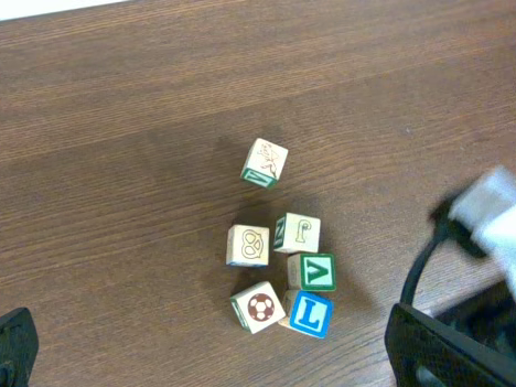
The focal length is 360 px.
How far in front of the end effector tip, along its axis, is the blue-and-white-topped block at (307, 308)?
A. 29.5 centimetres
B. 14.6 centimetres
B.
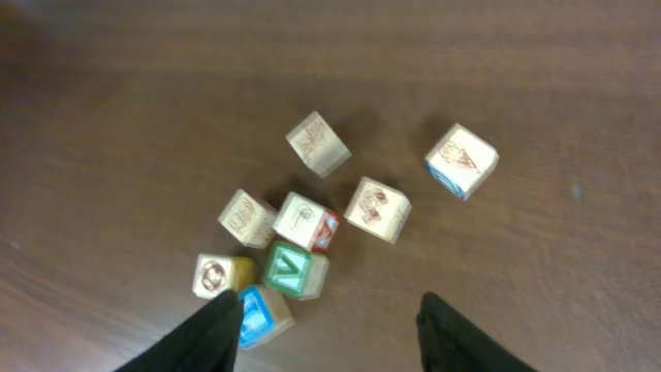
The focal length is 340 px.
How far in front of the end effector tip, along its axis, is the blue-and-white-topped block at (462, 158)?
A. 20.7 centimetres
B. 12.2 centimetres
B.
